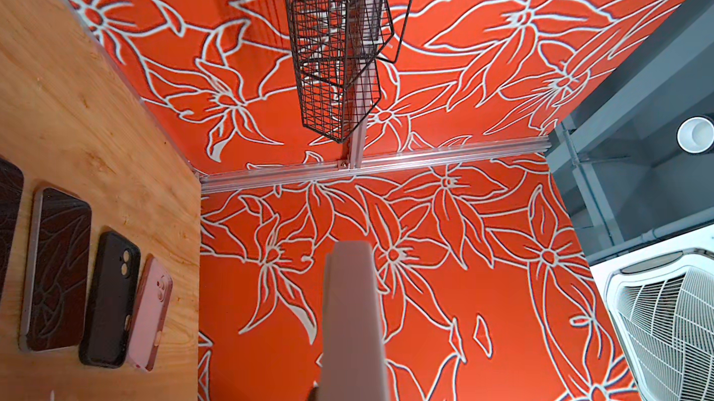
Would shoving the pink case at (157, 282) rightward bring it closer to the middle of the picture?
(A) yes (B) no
(A) yes
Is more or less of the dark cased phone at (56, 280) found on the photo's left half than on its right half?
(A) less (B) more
(B) more
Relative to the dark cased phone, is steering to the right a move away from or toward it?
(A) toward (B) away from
(B) away from
